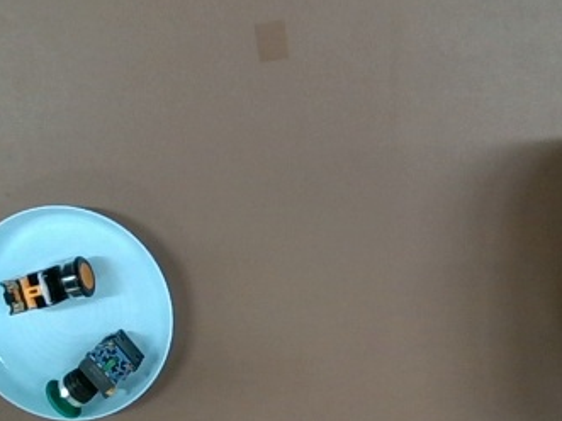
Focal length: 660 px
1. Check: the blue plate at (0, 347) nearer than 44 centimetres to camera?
Nope.
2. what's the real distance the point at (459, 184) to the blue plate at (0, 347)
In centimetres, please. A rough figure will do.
41 centimetres.
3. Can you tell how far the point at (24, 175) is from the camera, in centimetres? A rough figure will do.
55 centimetres.
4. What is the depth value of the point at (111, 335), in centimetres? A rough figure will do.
55 centimetres.
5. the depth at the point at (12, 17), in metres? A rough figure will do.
0.54 metres.
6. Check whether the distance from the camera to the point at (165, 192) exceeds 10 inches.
Yep.
